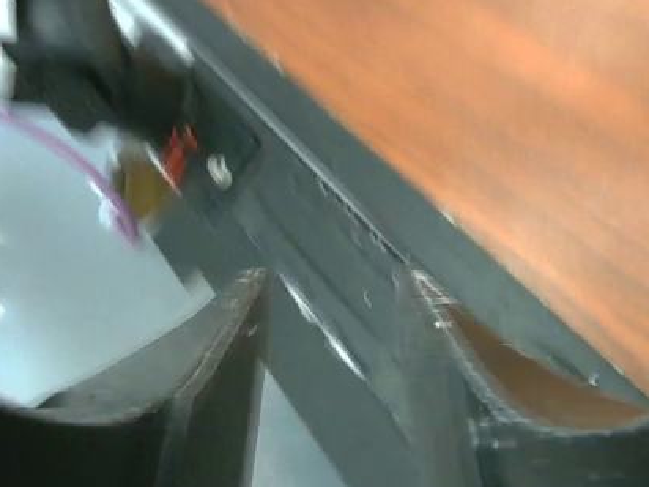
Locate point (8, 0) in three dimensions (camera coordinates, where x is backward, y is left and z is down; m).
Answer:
(-0.357, 0.186, -0.143)

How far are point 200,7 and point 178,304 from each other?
0.246 meters

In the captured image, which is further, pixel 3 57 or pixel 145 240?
pixel 145 240

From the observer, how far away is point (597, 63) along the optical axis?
304 mm

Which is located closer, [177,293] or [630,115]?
[630,115]

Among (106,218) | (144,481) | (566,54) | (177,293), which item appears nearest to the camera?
(144,481)

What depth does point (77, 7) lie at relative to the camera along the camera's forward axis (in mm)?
374

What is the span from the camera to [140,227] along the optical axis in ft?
1.624

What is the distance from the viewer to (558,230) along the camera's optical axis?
0.306m

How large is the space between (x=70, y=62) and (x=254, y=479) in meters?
0.276

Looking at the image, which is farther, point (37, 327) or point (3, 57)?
point (37, 327)

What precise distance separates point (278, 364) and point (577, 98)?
231 millimetres

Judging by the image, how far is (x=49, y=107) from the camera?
0.386m

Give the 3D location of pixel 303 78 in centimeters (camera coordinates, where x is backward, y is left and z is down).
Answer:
(-42.3, 1.5, -11.5)

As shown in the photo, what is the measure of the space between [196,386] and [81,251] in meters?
0.502

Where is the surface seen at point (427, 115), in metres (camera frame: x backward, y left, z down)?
(-0.360, -0.061, -0.075)

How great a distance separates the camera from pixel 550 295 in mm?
304

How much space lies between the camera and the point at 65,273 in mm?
553

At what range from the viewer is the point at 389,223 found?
36.6cm

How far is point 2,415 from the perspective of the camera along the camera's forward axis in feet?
0.131

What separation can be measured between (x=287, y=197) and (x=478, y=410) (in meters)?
0.349

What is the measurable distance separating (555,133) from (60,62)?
0.930 feet

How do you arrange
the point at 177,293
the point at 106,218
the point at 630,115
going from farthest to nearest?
the point at 106,218 → the point at 177,293 → the point at 630,115
